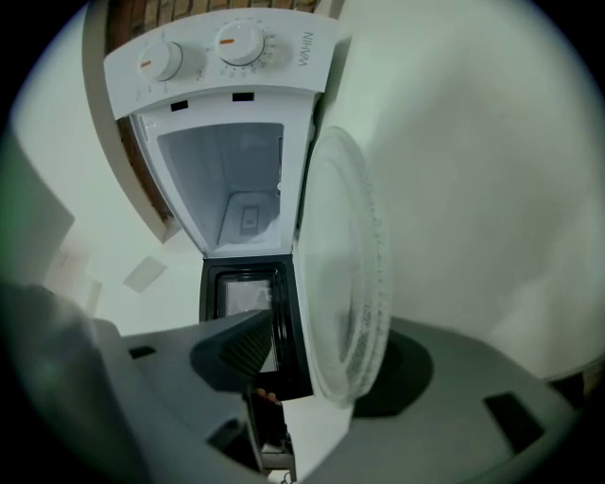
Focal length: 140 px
How far off is the surface at (231, 239) from whoever took this picture?
(a) 73.4 cm
(b) 36.5 cm

b

How far off is the surface at (212, 212) from whoever took this picture?
(a) 19.7 cm
(b) 55.6 cm
(c) 33.1 cm

c

How far off is the surface at (216, 303) from whoever took this picture?
(a) 13.9 cm
(b) 6.8 cm
(c) 3.3 cm
(d) 28.6 cm

d

How far off is the surface at (337, 120) from whoever took this picture?
(a) 25.7 cm
(b) 12.6 cm

b

How far off is the surface at (202, 130) from whoever took this picture?
(a) 3.8 cm
(b) 13.1 cm
(c) 7.1 cm
(d) 24.2 cm

d

How far off is the surface at (245, 274) from whoever took this picture?
(a) 33.7 cm
(b) 4.6 cm
(c) 17.4 cm
(d) 9.0 cm

a

the depth at the surface at (254, 263)?
(a) 34.5 cm
(b) 67.2 cm

a

What's the distance between the surface at (337, 120) and the surface at (231, 239)?
(a) 19.8 cm
(b) 10.7 cm
(c) 36.4 cm

c

